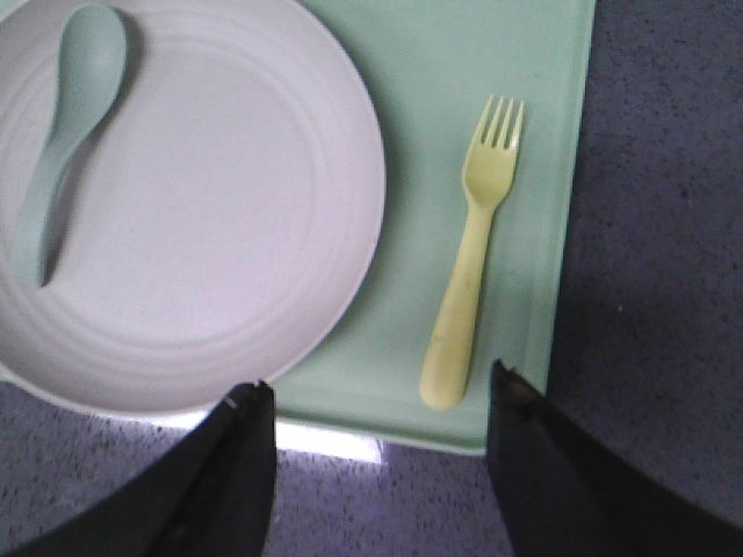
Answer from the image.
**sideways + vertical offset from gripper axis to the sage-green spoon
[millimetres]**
154 mm to the left, 78 mm up

